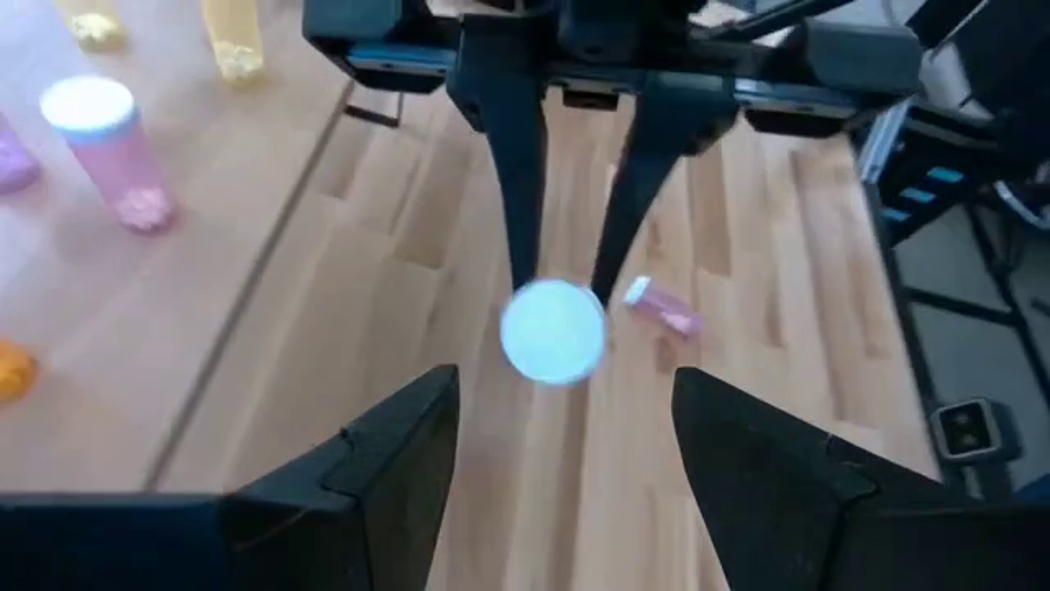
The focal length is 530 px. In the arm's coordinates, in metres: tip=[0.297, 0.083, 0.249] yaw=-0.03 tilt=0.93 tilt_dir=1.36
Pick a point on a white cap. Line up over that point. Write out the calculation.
White cap: pixel (552, 330)
Spot straight below the gripper: (446, 551)
Error right in the picture ≈ -0.001 m
Error up in the picture ≈ 0.021 m
Picture right, in the arm's axes = (cos(yaw), sin(yaw)) = (cos(-0.03), sin(-0.03)) = (1.000, -0.030)
Picture up, in the arm's axes = (-sin(yaw), cos(yaw)) = (0.030, 1.000)
Move = error right × picture right + error up × picture up = -0.001 × (1.000, -0.030) + 0.021 × (0.030, 1.000) = (0.000, 0.021) m
Target = tip + move = (0.297, 0.083) + (0.000, 0.021) = (0.297, 0.104) m
Distance to move = √(0.000² + 0.021²) = 0.021 m
Lined up before the move (within 0.02 m)? 0.021 ≥ 0.02, so no
